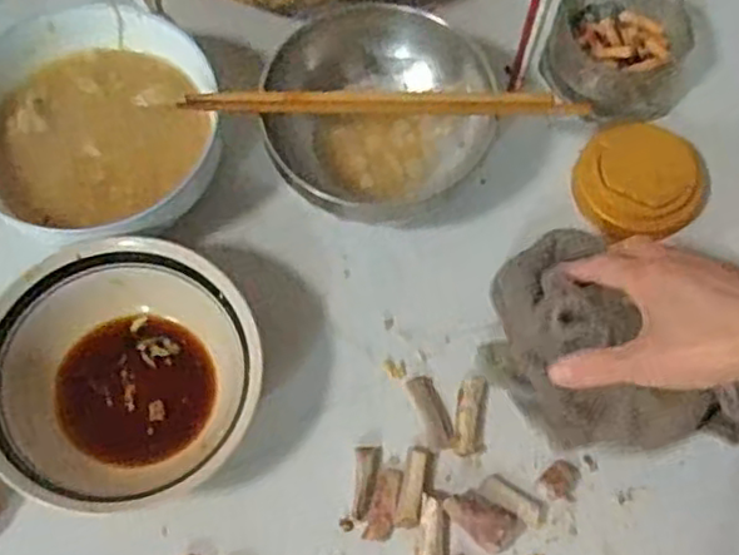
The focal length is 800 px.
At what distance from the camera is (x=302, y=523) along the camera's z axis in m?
0.488

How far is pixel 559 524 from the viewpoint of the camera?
483 mm

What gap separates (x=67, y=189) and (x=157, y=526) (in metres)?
0.237

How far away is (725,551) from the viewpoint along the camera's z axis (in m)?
0.479

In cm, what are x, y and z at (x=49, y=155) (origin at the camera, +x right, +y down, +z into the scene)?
(-21.9, -7.9, 56.6)

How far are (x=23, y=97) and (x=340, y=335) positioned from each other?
0.910 feet

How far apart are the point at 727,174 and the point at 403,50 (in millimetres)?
256

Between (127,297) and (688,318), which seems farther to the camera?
(127,297)

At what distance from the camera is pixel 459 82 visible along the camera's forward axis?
555 millimetres

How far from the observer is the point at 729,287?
408 mm

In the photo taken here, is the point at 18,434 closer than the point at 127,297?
Yes

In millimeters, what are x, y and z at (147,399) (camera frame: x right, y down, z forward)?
(-144, 81, 513)

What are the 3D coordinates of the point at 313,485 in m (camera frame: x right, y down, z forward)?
(-0.036, 0.135, 0.498)

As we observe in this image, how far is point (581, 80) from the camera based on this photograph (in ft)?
1.964

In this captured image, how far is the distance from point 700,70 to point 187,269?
426mm

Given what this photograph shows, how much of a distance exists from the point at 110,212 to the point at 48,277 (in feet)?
0.205

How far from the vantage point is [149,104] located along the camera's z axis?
58.8 cm

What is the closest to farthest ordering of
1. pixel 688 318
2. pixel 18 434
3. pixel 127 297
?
1. pixel 688 318
2. pixel 18 434
3. pixel 127 297

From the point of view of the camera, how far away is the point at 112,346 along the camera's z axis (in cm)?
52.3

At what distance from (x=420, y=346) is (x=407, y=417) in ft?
0.170

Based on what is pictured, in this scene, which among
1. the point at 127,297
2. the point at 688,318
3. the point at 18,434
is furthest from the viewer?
the point at 127,297

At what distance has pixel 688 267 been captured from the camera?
16.94 inches
